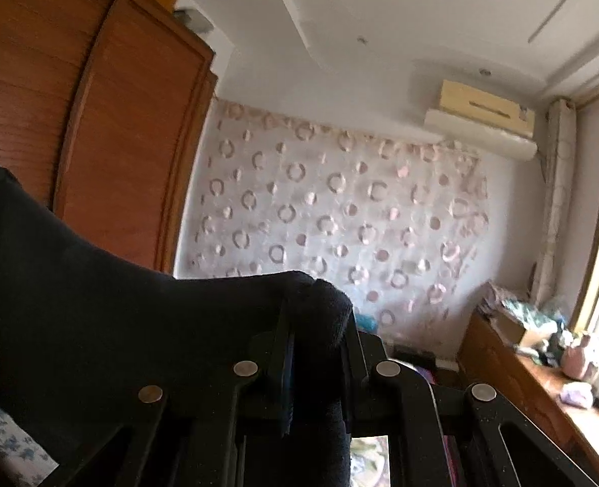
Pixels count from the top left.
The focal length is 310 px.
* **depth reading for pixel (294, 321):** 0.3 feet
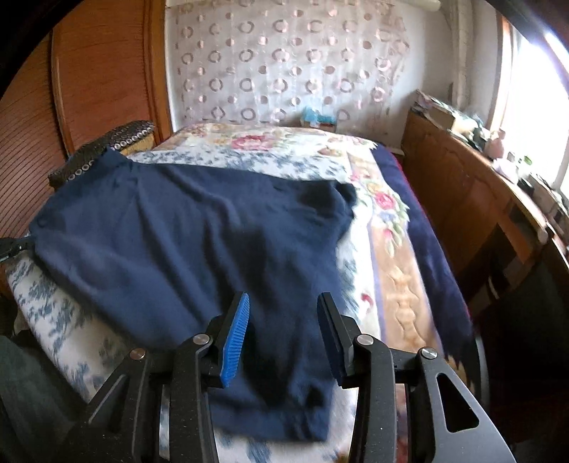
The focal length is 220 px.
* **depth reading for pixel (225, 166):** 1.5 feet
